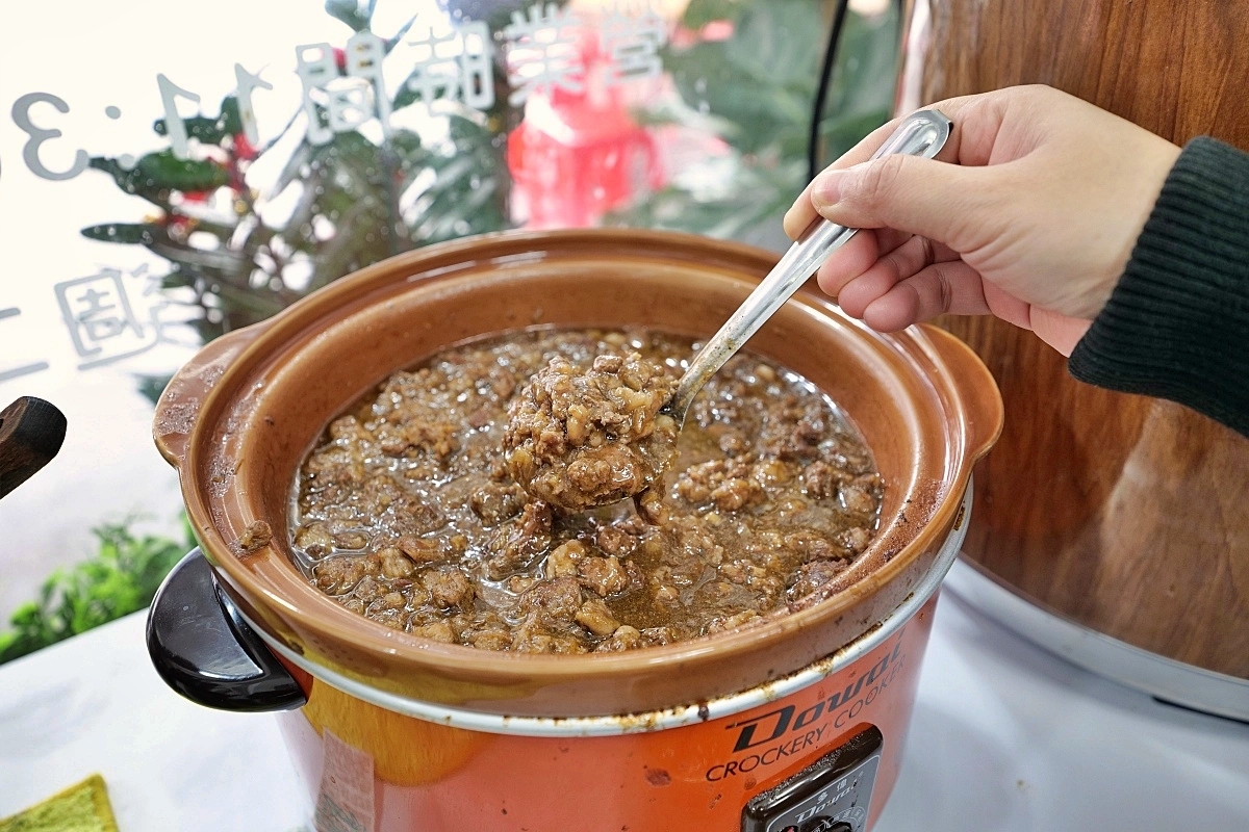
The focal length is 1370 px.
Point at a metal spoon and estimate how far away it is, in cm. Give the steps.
Position in the image: (798, 267)
Edges: (663, 412), (938, 112)
Size in pixels = √((938 − 663)² + (412 − 112)²) = 407 px
Physical size ≈ 14.9 cm
Distance = focal length × physical size ÷ size in pixels = 1370 × 14.9 ÷ 407 = 50.2 cm
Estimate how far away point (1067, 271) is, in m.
0.437
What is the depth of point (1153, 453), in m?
0.507
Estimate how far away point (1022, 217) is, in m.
0.434
